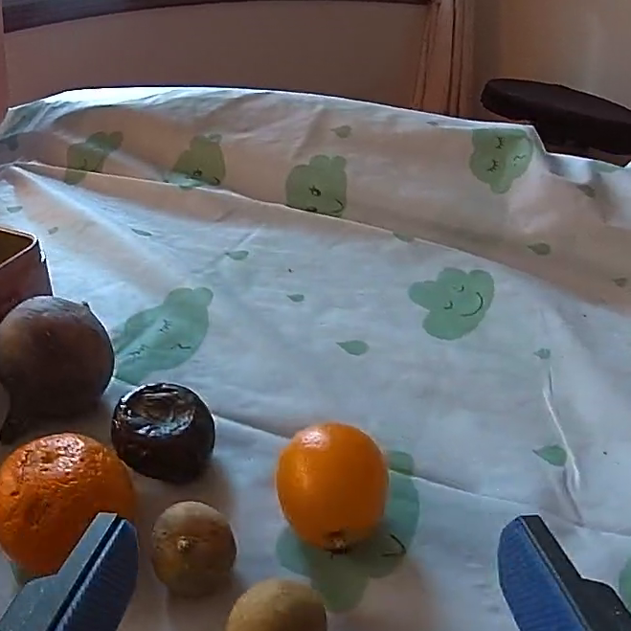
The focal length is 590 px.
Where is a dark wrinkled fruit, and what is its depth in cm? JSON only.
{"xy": [163, 427], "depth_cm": 19.3}
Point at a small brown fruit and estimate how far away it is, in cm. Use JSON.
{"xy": [274, 629], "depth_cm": 13.6}
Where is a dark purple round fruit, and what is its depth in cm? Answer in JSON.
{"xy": [54, 357], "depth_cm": 19.9}
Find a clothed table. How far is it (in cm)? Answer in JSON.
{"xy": [500, 240], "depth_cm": 34.3}
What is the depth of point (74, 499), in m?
0.151
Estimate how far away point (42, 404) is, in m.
0.204
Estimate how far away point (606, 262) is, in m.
0.324
